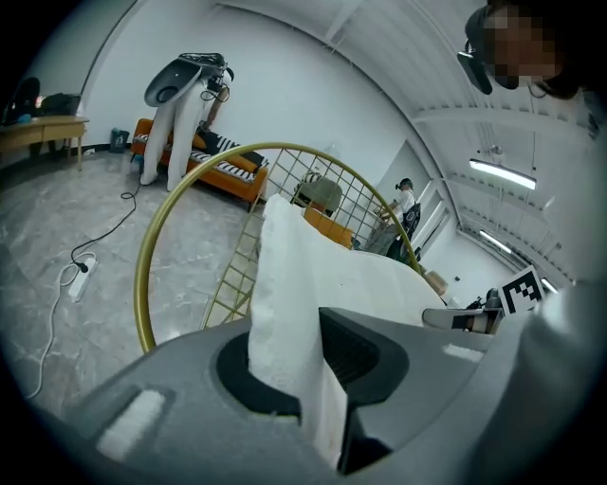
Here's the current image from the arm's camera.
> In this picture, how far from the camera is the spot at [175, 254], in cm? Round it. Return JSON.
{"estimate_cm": 64}
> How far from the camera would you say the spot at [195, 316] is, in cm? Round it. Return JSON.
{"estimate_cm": 48}
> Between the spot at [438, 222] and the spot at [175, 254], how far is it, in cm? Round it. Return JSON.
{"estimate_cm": 591}
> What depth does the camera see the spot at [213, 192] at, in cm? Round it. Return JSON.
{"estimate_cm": 152}
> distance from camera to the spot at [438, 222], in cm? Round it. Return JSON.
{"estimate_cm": 364}
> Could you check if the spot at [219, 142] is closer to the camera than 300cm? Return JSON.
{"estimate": true}
